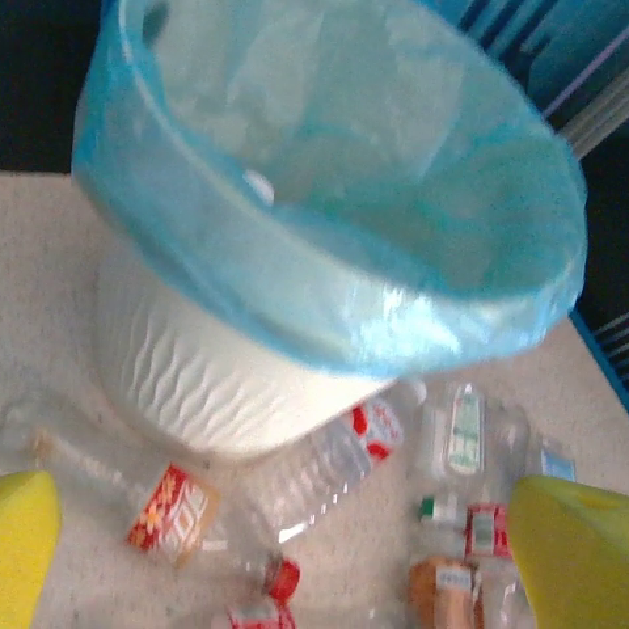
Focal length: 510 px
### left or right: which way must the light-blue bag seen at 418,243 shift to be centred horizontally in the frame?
left

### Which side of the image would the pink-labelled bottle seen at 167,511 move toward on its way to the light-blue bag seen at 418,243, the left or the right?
right

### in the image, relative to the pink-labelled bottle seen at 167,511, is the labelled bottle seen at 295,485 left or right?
right

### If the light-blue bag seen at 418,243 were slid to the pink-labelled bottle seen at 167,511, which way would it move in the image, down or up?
down

